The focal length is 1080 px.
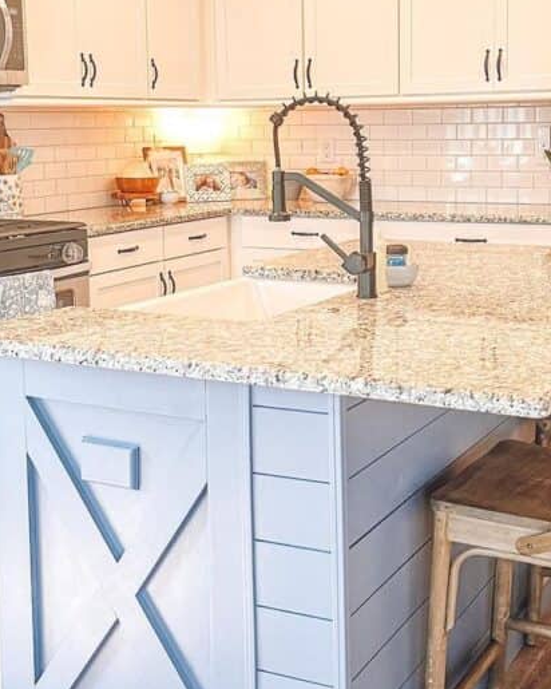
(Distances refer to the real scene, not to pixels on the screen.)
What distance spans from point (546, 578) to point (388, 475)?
4.06 feet

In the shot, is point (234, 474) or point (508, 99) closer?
point (234, 474)

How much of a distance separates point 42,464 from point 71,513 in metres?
0.11

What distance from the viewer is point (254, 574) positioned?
6.26 feet

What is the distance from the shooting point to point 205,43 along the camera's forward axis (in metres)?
5.33

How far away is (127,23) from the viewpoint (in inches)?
190

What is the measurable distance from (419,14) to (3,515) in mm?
3363

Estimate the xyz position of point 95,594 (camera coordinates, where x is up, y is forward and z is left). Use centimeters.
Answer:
(-47, 212, 34)

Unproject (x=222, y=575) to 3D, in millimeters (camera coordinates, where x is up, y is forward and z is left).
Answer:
(-400, 1937, 91)

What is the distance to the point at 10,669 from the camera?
89.8 inches

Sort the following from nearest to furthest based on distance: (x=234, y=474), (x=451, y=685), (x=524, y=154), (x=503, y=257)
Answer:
(x=234, y=474) < (x=451, y=685) < (x=503, y=257) < (x=524, y=154)

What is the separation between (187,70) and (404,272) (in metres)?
2.94

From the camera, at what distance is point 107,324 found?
2.14 metres

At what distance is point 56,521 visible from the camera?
215 cm

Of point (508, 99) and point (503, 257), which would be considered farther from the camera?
point (508, 99)

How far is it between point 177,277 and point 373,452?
3.09 metres

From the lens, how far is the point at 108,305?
4488 millimetres

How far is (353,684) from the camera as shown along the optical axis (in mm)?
1900

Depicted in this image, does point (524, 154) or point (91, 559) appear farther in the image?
point (524, 154)

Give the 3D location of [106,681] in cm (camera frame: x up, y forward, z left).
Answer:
(-64, 216, 32)

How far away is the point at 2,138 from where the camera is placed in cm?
455

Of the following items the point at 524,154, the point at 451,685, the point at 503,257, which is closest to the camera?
the point at 451,685

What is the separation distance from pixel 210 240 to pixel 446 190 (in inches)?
46.3
